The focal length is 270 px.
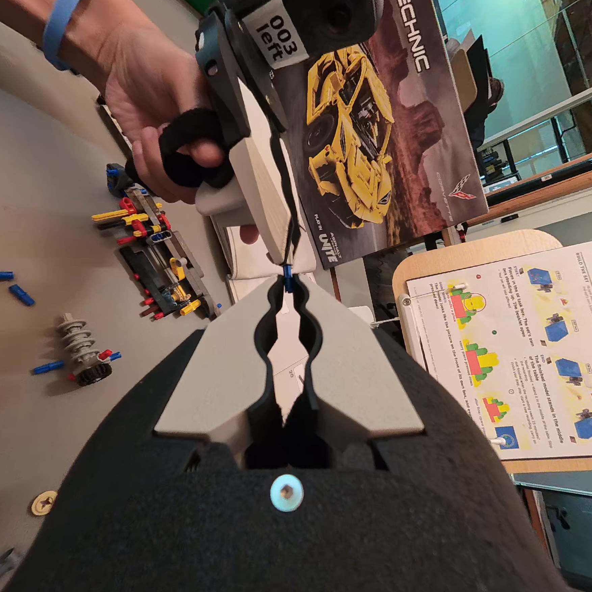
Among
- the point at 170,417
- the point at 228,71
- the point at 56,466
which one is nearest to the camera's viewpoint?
the point at 170,417

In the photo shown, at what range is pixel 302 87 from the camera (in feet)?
1.505

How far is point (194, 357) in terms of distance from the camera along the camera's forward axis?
0.083m

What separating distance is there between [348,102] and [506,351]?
44.2cm

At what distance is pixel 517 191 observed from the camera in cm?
126.4

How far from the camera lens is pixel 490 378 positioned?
15.85 inches

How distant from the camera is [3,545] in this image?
151 mm

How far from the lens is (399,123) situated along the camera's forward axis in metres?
0.404

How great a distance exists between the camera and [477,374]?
407 mm

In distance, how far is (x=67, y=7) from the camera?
0.175 meters

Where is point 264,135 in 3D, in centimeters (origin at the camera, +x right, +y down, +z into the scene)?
(-1.8, -9.0, 15.7)

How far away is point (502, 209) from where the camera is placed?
7.017 feet

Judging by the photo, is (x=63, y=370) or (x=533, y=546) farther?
(x=63, y=370)

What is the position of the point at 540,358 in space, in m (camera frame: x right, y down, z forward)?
(0.348, 0.091, 0.391)

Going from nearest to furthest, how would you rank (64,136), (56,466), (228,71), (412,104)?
(228,71)
(56,466)
(64,136)
(412,104)

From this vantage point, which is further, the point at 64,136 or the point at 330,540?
the point at 64,136

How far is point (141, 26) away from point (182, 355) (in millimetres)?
231

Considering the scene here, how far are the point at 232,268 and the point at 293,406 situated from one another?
19.6 centimetres

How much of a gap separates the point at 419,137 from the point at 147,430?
0.468 metres

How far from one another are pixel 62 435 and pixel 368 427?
0.226 m

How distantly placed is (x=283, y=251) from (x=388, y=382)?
0.092 metres

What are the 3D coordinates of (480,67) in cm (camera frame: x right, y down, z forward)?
(103.7, -128.0, 160.2)

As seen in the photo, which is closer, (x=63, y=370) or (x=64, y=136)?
(x=63, y=370)
